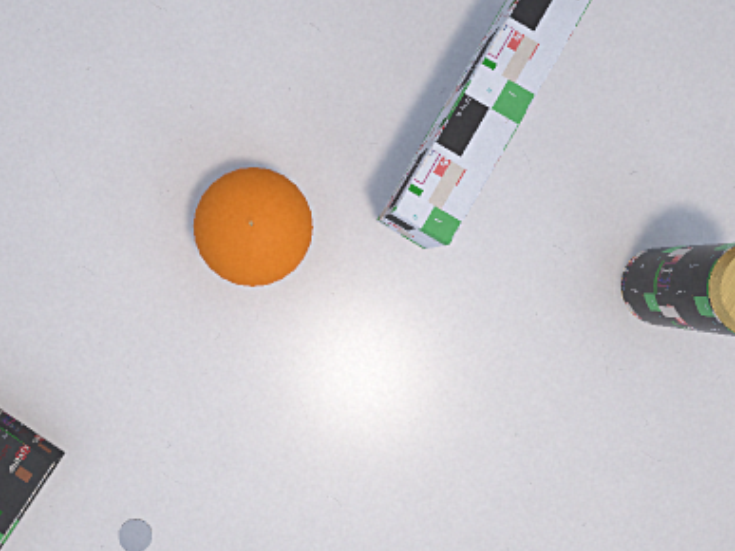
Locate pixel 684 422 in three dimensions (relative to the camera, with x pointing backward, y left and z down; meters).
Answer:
(-0.634, -0.215, 0.099)

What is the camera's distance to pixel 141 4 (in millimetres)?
596

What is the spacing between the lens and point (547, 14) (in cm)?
52.8

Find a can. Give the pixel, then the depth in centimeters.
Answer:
(716, 287), 49.7 centimeters

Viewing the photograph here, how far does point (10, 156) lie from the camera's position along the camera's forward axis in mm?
587

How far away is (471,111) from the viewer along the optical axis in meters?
0.524

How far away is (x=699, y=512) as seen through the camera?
63.5 cm

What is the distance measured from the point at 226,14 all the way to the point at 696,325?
0.363 meters

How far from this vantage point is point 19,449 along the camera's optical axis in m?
0.556

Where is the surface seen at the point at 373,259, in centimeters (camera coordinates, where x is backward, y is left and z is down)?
(-61.2, -0.4, -1.2)

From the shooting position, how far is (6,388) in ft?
1.929

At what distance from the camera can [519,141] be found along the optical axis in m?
0.622

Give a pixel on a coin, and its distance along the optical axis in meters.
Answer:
(135, 534), 0.595 meters

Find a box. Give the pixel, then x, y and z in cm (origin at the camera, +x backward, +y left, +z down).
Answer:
(489, 103), at (-52.5, -7.1, -10.2)

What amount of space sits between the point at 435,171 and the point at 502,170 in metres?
0.113
